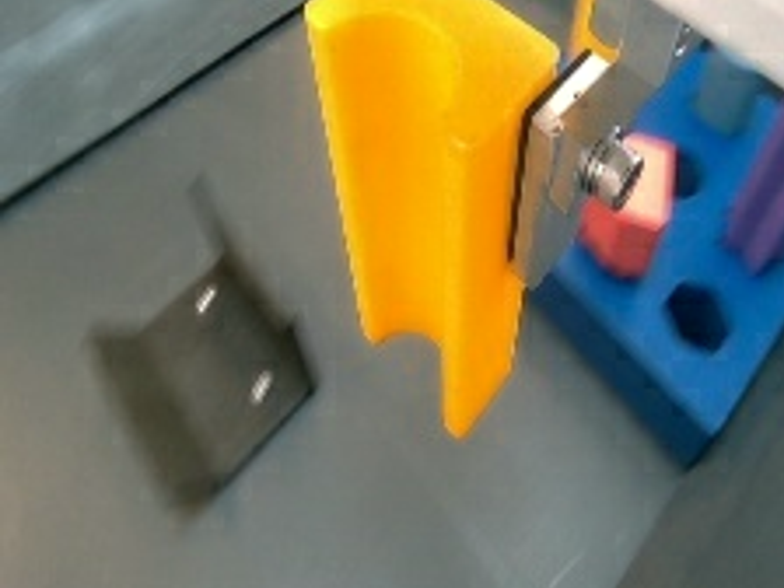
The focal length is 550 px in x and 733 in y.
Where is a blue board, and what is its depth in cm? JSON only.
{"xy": [663, 362], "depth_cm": 34.7}
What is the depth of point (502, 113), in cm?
10.3
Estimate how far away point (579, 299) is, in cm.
37.2
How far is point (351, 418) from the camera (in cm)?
38.5
